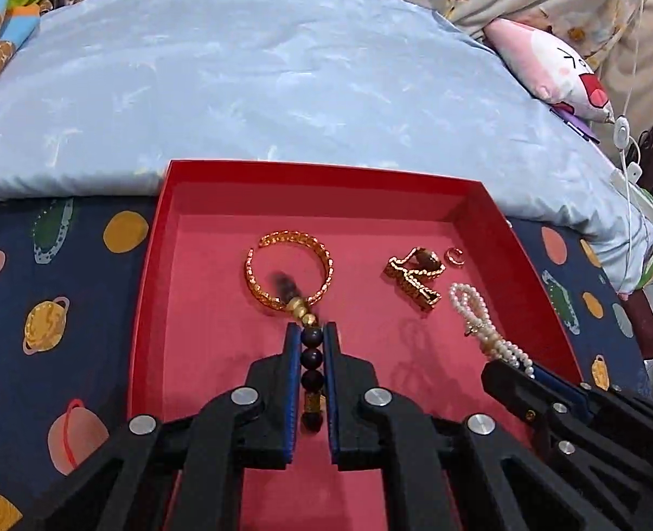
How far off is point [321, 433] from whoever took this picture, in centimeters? 16.0 cm
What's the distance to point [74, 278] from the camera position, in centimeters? 17.4 cm
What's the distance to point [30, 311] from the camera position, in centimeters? 15.1 cm
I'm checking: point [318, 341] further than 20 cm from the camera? No
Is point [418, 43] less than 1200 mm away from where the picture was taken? Yes
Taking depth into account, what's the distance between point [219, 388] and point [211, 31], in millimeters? 466 mm
